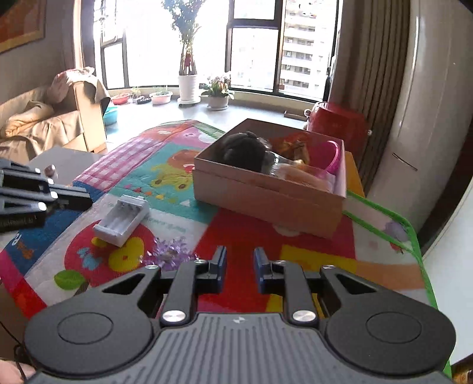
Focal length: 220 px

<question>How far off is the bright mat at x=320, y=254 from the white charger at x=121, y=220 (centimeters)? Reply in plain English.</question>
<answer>The real-world distance between the white charger at x=121, y=220 and the bright mat at x=320, y=254 is approximately 25.8 centimeters.</answer>
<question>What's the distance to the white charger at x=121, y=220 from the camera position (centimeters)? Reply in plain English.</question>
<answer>The white charger at x=121, y=220 is at a depth of 26.8 centimeters.</answer>
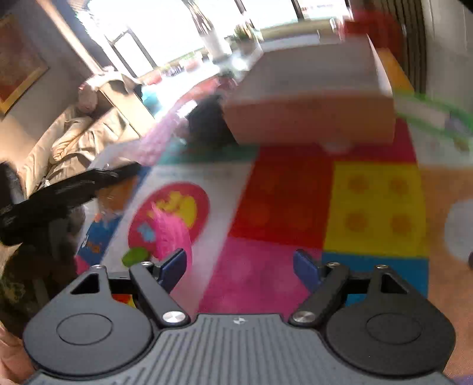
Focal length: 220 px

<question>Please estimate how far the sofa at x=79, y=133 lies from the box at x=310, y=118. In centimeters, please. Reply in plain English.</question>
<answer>The sofa at x=79, y=133 and the box at x=310, y=118 are 178.0 centimeters apart.</answer>
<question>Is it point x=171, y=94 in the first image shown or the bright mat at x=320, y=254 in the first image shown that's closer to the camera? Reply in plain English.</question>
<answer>Of point x=171, y=94 in the first image shown and the bright mat at x=320, y=254 in the first image shown, nearest the camera position is the bright mat at x=320, y=254 in the first image shown.</answer>
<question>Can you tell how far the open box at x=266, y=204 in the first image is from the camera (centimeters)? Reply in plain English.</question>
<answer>The open box at x=266, y=204 in the first image is at a depth of 26.7 centimeters.</answer>
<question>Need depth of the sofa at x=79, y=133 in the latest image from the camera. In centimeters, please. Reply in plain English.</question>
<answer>The camera depth at the sofa at x=79, y=133 in the latest image is 133.0 centimeters.</answer>
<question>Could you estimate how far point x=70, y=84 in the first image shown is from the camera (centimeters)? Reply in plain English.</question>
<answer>Point x=70, y=84 in the first image shown lies at roughly 109.9 centimeters from the camera.</answer>
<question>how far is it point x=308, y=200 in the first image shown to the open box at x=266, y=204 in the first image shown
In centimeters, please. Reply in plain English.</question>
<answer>From point x=308, y=200 in the first image shown to the open box at x=266, y=204 in the first image shown it is 5.2 centimeters.</answer>
